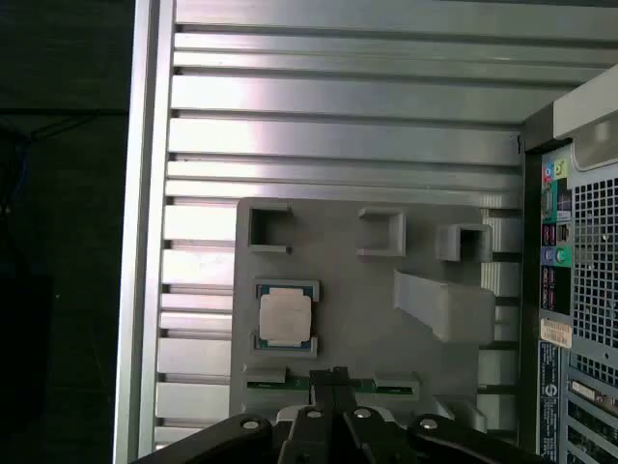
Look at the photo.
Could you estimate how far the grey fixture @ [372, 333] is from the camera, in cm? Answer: About 33.7 cm.
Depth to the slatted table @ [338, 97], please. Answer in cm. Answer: About 35.0 cm.
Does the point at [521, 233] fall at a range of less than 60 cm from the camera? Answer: Yes.
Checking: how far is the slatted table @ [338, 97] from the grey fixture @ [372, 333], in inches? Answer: About 8.5 in.
